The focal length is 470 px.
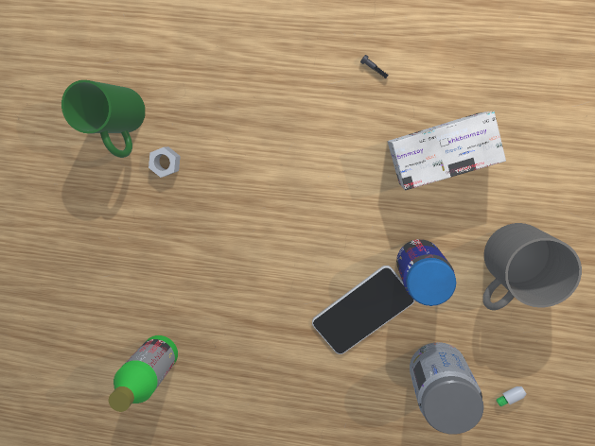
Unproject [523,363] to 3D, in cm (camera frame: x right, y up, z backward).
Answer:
(33.9, -21.1, -70.7)

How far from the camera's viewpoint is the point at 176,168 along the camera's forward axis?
2.266 ft

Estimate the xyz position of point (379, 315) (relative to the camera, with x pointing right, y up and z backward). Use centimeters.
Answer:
(12.3, -13.8, -70.7)

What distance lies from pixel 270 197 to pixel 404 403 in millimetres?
384

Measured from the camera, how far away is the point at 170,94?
0.682 metres

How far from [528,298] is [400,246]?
18.0 cm

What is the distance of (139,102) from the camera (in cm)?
67.4

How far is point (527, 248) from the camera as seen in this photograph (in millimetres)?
669

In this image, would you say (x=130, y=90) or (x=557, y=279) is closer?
(x=557, y=279)

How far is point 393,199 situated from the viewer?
0.679 meters

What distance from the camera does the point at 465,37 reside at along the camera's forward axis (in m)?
0.628

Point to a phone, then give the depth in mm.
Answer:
(362, 310), 708 mm

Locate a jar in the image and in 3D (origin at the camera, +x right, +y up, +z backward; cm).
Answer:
(426,272), at (15.9, -6.2, -58.4)

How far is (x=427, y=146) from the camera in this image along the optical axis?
59.0 centimetres

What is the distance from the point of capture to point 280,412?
2.509 feet

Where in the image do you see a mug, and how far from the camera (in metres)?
[94, 111], 0.667 metres

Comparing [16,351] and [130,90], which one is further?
[16,351]

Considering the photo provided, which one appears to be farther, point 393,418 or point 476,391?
point 393,418

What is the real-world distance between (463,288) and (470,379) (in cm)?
13.2

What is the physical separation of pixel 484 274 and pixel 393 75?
31.5 cm
